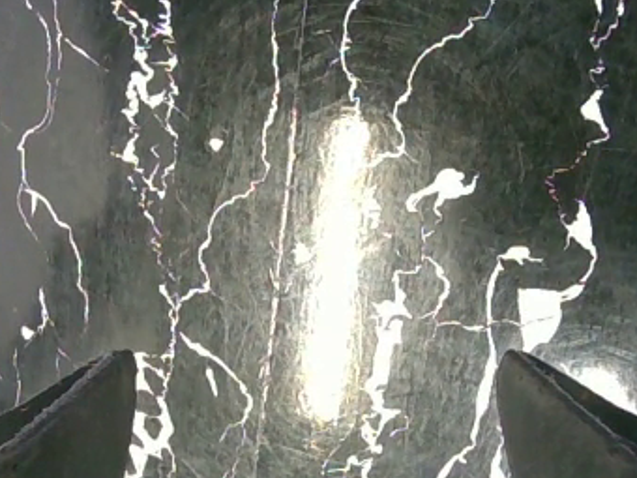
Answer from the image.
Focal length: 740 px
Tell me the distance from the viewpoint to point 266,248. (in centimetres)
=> 25.7 centimetres
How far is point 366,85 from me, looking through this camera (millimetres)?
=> 232 millimetres
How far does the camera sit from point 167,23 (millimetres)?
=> 256 millimetres
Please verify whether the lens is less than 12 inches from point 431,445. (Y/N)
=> Y
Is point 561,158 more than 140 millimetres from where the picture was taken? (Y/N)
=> Y
